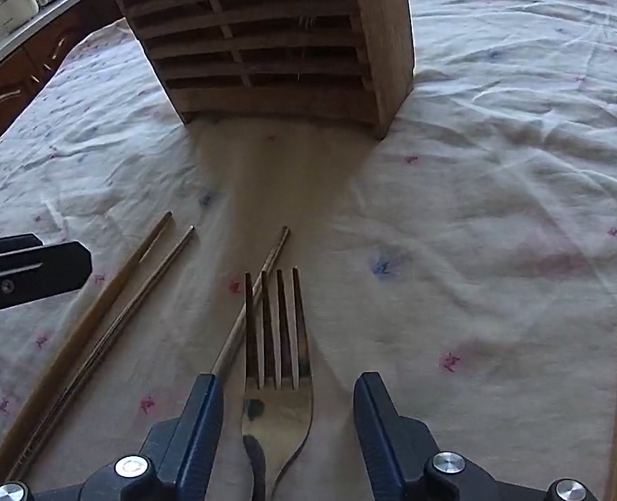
The z-distance from the camera to the surface at (317,87) is 20.0 cm.
Subtracting the depth of the fork located at (277,404) from that of the caddy located at (270,12) gives 4.4 cm.
In the depth comparison of the thin metal chopstick located at (231,344) and the tablecloth located at (587,135), the closer one is the thin metal chopstick.
Weighing the surface at (341,219) against the surface at (534,270) for camera distance, the nearer is the surface at (534,270).
Of the two, the surface at (337,264) and the surface at (607,471), the one nearest the camera is the surface at (607,471).
The depth of the surface at (268,277) is 16.3 cm.
